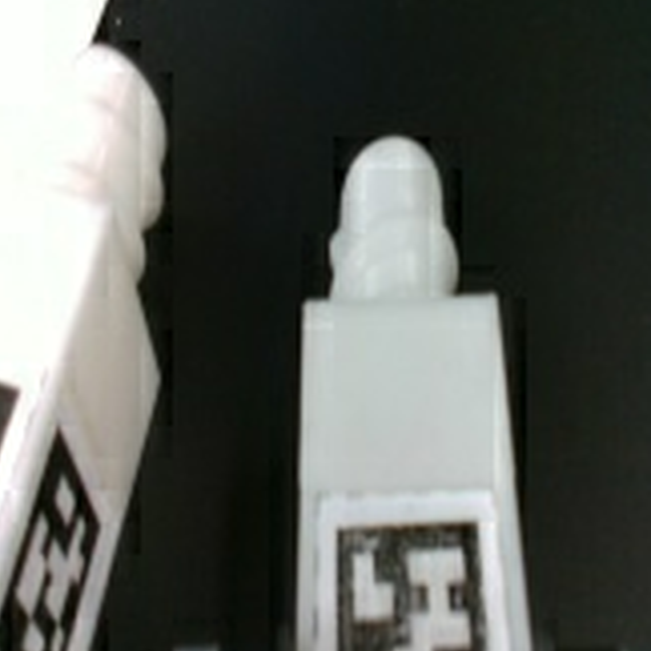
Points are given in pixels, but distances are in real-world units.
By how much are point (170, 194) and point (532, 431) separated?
0.085m

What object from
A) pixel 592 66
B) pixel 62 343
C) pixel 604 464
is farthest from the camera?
pixel 592 66

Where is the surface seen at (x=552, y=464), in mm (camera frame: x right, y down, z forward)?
(44, 15, 119)

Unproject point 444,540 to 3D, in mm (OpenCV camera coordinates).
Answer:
(16, 16, 82)

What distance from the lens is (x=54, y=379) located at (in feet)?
0.317

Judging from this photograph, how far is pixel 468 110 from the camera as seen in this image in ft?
0.500

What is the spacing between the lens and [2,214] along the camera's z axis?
0.108 metres

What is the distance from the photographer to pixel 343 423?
0.088m

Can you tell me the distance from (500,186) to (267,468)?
0.213 feet

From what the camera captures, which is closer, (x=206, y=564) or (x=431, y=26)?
(x=206, y=564)

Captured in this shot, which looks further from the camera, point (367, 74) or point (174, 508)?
point (367, 74)

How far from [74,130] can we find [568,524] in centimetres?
9.9

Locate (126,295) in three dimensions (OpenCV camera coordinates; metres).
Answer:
(-0.034, -0.003, 0.112)

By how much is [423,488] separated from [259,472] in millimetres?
46

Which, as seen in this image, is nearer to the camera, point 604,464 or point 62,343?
point 62,343

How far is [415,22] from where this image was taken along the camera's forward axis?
0.539 feet

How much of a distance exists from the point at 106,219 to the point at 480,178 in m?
0.082

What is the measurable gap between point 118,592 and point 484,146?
0.096 m

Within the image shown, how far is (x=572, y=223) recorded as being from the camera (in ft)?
0.456

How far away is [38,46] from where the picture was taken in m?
0.164

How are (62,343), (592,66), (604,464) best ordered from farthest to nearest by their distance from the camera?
(592,66) > (604,464) > (62,343)

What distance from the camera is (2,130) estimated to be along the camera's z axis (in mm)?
154

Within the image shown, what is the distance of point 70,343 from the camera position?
0.324 ft
